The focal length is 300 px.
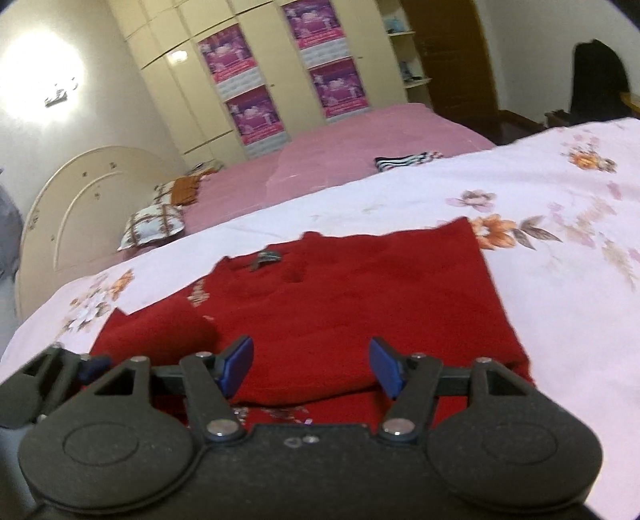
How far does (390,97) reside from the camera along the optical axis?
207.7 centimetres

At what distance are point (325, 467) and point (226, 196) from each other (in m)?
1.609

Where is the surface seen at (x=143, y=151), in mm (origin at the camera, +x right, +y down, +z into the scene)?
(-1247, -891, 1799)

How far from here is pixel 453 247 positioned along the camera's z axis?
240 mm

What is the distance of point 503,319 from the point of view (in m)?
0.175

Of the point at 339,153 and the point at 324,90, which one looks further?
the point at 324,90

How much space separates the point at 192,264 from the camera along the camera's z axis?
0.425 metres

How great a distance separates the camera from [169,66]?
5.972 ft

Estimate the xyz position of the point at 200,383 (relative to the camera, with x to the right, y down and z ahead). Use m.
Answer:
(-0.032, 0.032, 0.076)

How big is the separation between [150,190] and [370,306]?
206.9 centimetres

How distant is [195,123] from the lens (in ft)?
7.152

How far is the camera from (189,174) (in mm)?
2332

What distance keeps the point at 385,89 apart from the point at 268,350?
8.060 ft

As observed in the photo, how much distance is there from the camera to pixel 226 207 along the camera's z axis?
4.577 ft

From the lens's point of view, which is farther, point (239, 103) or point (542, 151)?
point (239, 103)

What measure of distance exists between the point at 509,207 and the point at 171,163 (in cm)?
249.3

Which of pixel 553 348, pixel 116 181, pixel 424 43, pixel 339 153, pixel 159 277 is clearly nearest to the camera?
pixel 553 348

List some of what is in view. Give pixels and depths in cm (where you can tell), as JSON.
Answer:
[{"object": "red knitted sweater", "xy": [360, 296], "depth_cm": 24.3}, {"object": "floral bed sheet", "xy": [560, 288], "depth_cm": 18.0}, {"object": "dark chair", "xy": [596, 80]}, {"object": "pink cover", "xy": [360, 144], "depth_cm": 123.8}, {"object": "striped cloth", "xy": [404, 160]}]
